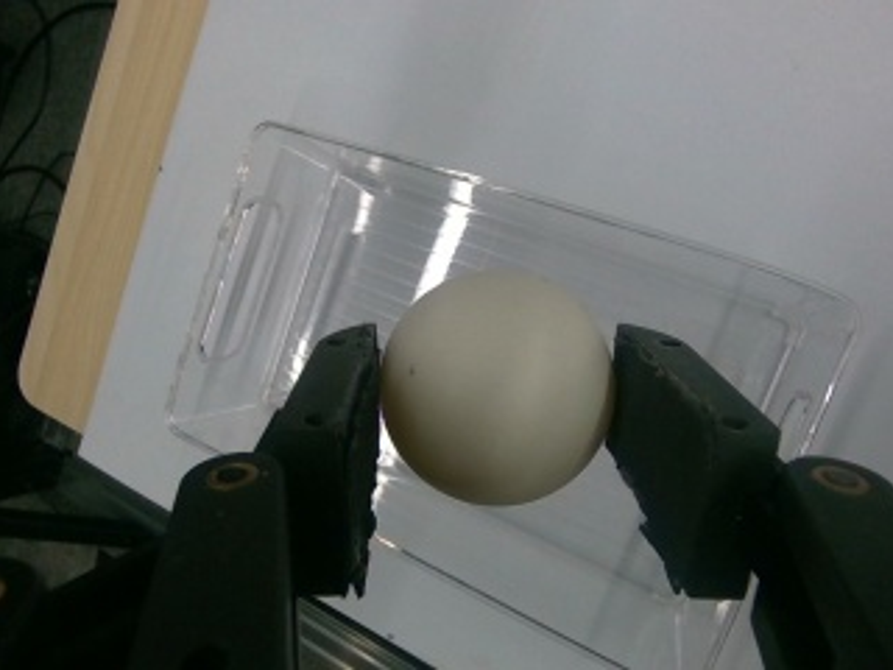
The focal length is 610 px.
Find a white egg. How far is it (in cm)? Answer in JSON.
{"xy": [498, 361], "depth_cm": 9.3}
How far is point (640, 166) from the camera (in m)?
0.29
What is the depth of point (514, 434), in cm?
9.1
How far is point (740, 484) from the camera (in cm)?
7.0
